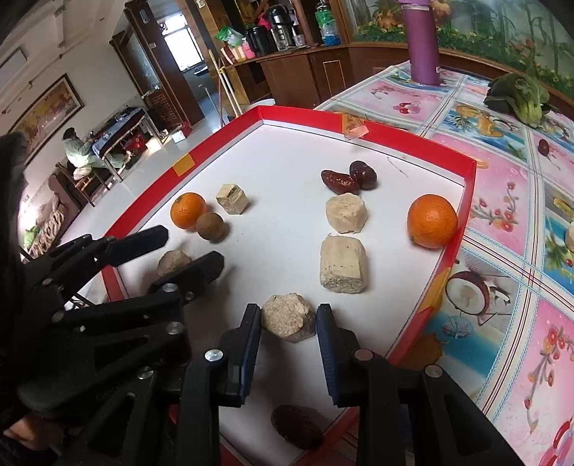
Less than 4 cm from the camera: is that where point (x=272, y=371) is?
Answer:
No
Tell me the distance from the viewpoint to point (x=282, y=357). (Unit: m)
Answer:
0.115 m
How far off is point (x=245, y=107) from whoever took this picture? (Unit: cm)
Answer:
181.2 cm
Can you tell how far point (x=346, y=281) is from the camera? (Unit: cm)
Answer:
11.7 cm
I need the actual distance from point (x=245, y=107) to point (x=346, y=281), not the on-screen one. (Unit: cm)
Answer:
206.2 cm
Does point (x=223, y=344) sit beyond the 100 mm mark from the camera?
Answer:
No
